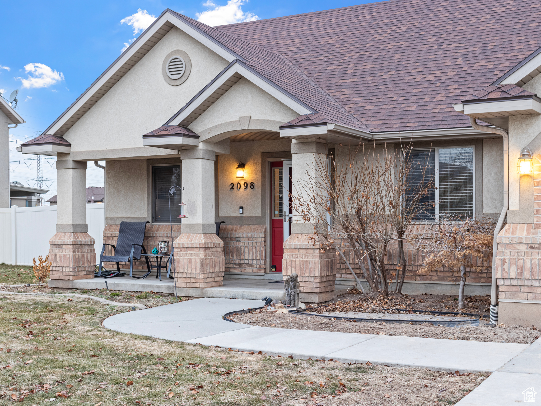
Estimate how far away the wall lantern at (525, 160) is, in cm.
774.6
